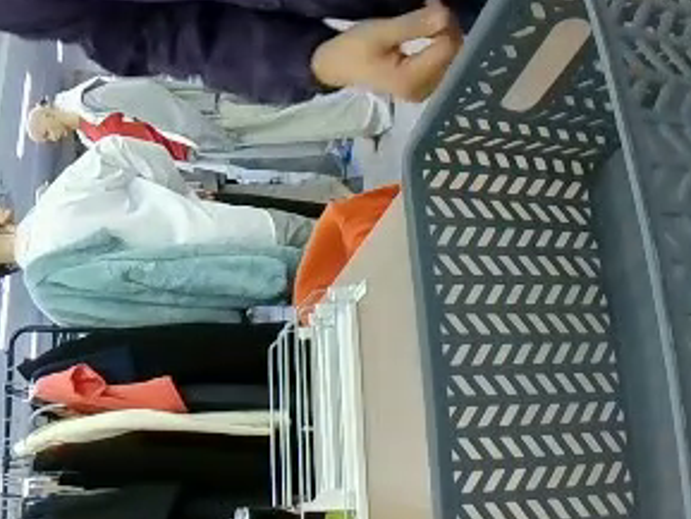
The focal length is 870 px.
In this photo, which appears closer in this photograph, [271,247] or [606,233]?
[606,233]

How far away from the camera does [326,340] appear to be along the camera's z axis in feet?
3.864

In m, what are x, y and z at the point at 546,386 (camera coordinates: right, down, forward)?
(0.112, 0.069, 0.468)

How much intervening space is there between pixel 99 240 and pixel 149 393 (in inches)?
15.34

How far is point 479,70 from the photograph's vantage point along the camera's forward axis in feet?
1.443

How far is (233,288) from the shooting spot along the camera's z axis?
2084 mm

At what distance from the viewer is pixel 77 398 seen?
1956 mm

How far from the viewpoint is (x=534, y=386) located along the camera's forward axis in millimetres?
467

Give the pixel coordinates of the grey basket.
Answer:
(651, 283)

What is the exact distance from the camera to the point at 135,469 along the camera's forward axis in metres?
1.983

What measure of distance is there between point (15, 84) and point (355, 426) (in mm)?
4442

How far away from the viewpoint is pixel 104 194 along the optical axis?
6.547 feet

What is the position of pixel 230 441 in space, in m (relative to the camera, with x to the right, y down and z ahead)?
(-0.273, 0.441, 2.057)

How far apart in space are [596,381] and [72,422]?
5.241ft

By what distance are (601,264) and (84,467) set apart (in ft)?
5.555

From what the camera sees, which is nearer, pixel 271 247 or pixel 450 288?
pixel 450 288

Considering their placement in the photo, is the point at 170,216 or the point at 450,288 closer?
the point at 450,288

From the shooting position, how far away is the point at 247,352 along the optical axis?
85.28 inches
